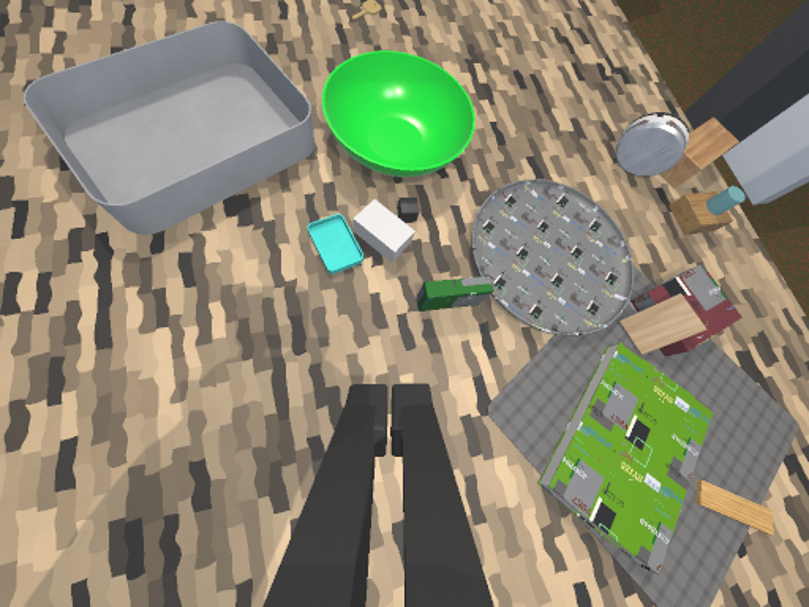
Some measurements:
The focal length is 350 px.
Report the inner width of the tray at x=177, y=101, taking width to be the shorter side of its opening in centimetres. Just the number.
18.6
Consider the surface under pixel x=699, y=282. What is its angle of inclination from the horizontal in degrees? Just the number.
0
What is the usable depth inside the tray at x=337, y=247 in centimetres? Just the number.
0.8
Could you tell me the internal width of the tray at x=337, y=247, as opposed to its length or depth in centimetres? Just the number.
4.3
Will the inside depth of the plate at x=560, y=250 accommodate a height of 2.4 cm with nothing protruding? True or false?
False.
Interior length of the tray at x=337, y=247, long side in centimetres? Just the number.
6.5
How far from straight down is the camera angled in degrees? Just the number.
21
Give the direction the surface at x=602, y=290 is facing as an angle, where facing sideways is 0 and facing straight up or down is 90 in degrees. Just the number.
89
